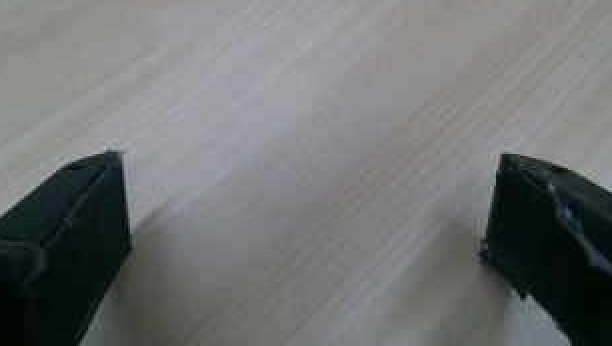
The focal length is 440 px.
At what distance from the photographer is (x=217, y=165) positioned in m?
0.130

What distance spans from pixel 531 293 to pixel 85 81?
0.138 meters

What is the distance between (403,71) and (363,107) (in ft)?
0.067

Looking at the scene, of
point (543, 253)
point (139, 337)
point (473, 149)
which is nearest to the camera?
point (543, 253)

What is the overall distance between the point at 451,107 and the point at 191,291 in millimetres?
98

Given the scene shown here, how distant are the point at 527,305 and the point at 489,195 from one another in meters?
0.031

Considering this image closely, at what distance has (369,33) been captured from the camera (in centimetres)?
15.3

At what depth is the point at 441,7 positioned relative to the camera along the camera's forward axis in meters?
0.161

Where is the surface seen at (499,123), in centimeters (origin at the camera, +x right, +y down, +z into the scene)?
(6.1, -1.6, 14.2)

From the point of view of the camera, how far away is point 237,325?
114 mm

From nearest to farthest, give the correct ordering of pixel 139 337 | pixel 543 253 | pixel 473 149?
1. pixel 543 253
2. pixel 139 337
3. pixel 473 149

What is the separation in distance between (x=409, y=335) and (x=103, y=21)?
0.142 metres

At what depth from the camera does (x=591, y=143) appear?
142mm

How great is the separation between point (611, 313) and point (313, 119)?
0.291ft

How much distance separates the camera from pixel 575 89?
0.491 ft

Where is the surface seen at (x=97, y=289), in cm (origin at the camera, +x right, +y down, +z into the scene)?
(-4.0, 2.2, 8.1)

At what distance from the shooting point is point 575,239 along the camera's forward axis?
0.078 meters

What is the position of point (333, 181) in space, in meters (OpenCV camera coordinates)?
(0.008, 0.002, 0.131)

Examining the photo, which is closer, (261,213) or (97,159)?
(97,159)

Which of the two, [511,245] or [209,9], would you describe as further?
[209,9]

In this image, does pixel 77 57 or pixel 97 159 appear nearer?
pixel 97 159

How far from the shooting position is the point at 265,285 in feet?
0.387

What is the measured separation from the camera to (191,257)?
0.119 metres
